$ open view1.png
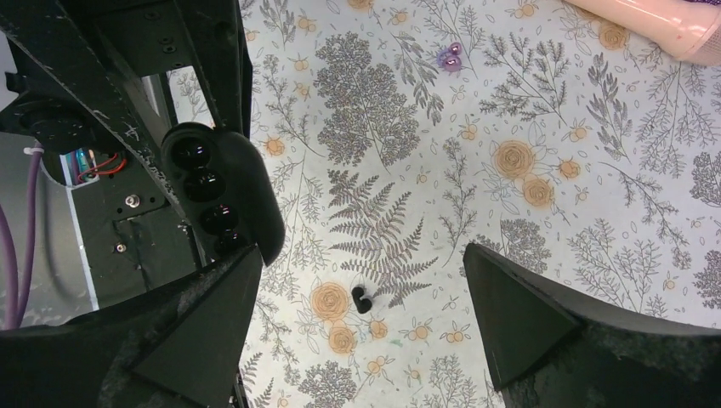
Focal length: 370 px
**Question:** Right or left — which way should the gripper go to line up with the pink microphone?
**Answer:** right

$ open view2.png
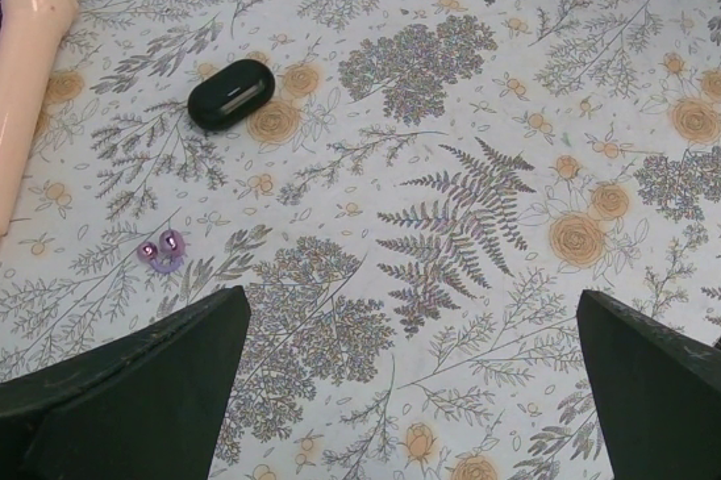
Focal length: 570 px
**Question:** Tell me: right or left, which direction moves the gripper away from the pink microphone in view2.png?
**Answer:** right

